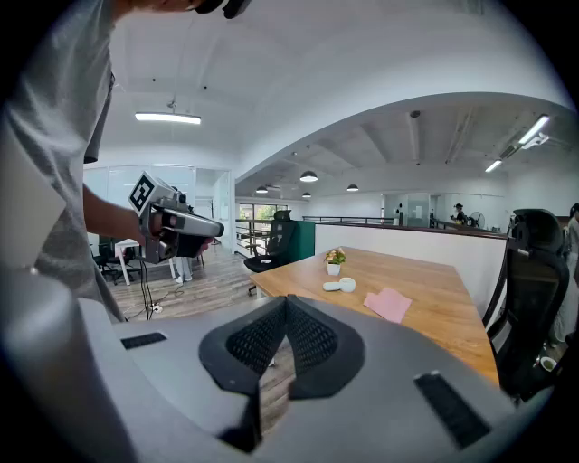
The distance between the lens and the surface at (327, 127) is 140.4 centimetres.
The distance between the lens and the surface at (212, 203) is 469.6 centimetres.
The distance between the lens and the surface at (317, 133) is 155.6 centimetres.
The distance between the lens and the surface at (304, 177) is 382.2 centimetres.
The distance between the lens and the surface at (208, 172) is 329.4 centimetres.
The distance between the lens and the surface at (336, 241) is 141.9 centimetres.
